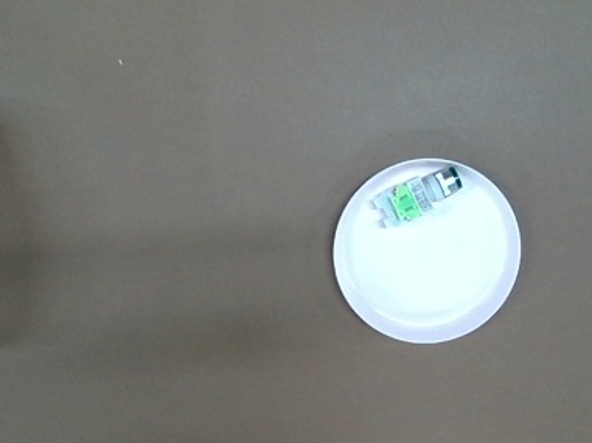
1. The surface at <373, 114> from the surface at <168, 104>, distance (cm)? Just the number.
20.2
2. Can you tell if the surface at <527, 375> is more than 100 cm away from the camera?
no
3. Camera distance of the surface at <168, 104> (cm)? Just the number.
60.2
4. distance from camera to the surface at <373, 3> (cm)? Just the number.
57.9
